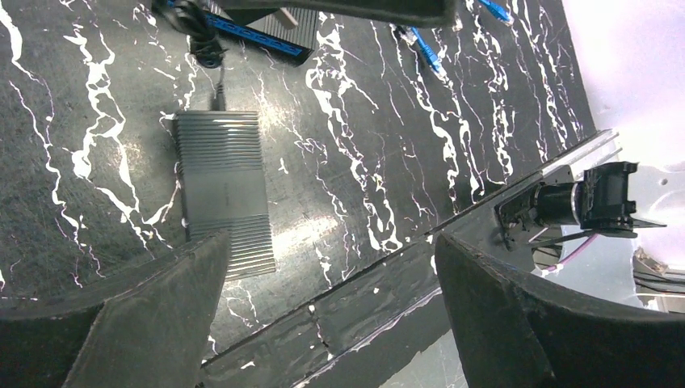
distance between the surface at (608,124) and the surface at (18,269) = 87.4 cm
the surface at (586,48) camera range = 63.1 cm
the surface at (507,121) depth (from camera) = 50.9 cm
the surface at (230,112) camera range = 29.7 cm
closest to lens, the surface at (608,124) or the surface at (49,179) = The surface at (49,179)
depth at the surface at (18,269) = 23.9 cm
